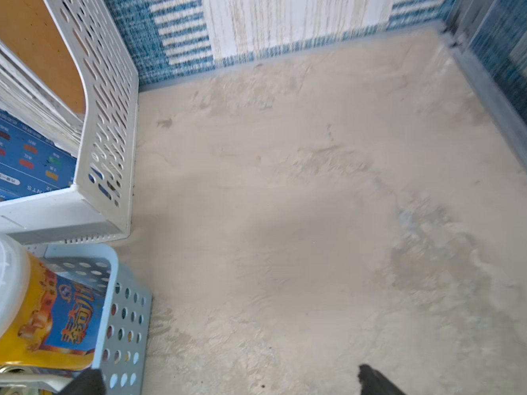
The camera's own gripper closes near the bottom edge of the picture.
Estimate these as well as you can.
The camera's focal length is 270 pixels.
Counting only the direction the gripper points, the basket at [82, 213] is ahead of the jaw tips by 17cm.
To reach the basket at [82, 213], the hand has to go left.
